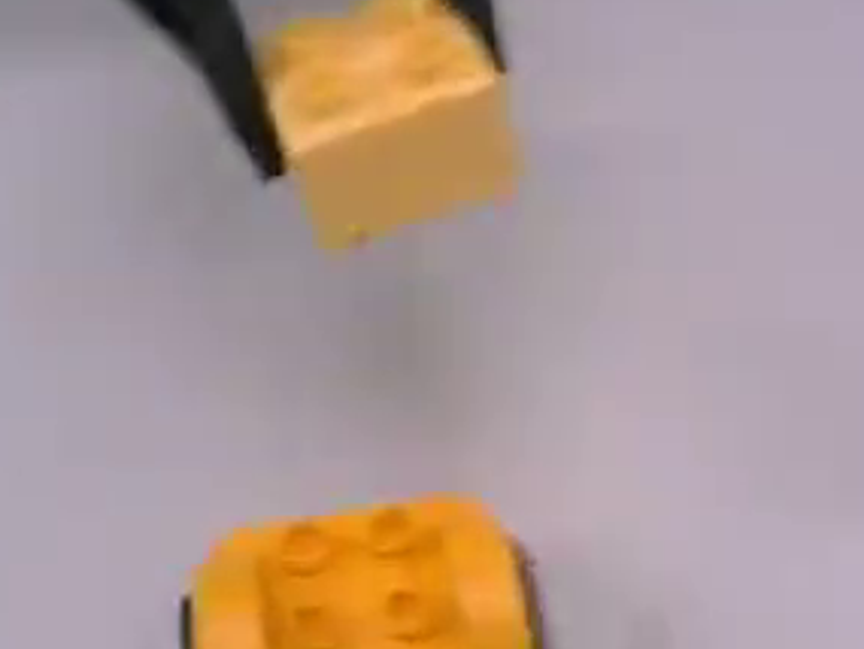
- Can I get the width of the yellow studded block near (386, 95)?
- Approx. 3.1 cm.
- In this picture, how far from the camera is the yellow studded block near (386, 95)?
- Approx. 16.8 cm.
